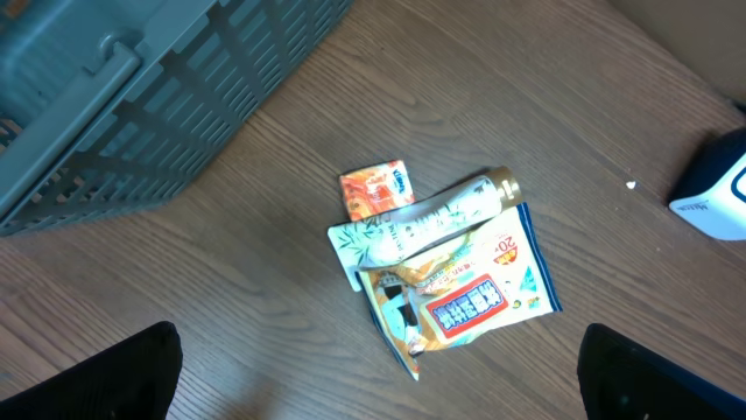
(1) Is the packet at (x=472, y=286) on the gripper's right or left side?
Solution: Right
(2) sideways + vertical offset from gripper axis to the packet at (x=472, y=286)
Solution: 10.9 cm right, 18.8 cm down
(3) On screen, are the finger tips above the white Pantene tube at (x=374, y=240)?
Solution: No
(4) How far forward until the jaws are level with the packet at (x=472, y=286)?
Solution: Approximately 27.1 cm
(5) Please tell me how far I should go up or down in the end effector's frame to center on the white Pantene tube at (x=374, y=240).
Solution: 13.7 cm down
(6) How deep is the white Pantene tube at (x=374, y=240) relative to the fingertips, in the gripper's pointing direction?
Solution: Approximately 28.4 cm
